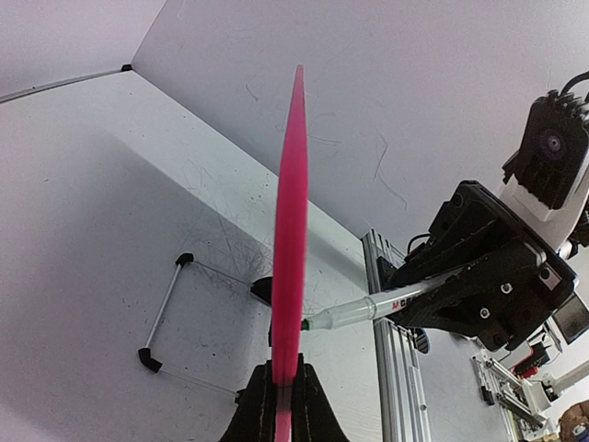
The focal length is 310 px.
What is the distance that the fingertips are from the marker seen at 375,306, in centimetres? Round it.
The distance from the fingertips to the marker seen at 375,306 is 5 cm.

